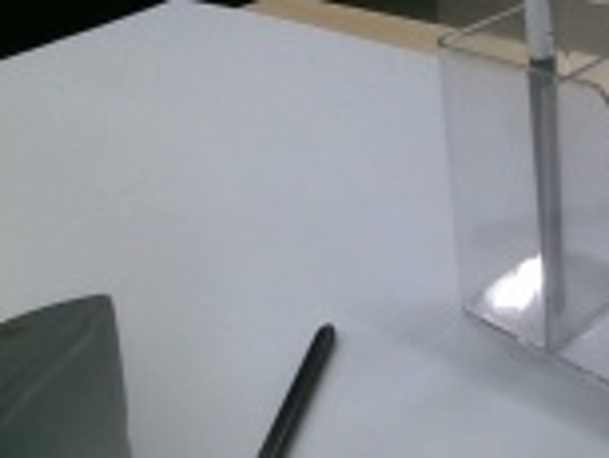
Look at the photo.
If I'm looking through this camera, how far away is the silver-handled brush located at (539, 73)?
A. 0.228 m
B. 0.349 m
A
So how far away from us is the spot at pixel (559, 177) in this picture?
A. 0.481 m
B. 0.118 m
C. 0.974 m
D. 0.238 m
D
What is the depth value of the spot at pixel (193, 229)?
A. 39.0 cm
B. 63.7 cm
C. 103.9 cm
A
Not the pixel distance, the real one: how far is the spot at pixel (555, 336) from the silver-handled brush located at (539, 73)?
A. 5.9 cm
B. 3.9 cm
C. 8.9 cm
C
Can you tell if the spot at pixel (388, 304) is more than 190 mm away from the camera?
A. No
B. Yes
B
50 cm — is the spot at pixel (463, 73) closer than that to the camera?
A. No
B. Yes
B
